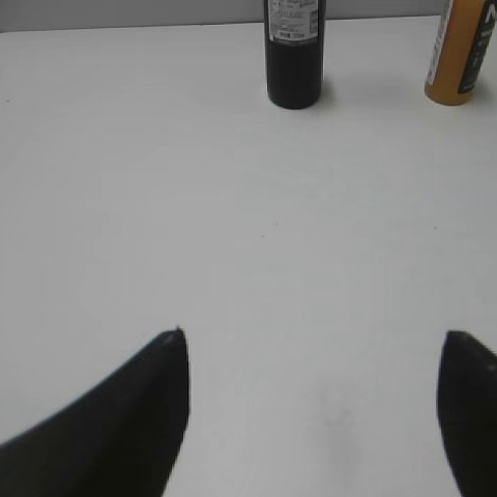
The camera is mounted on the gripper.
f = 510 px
The gap between the jaw tips and the wine bottle is about 17.7 in.
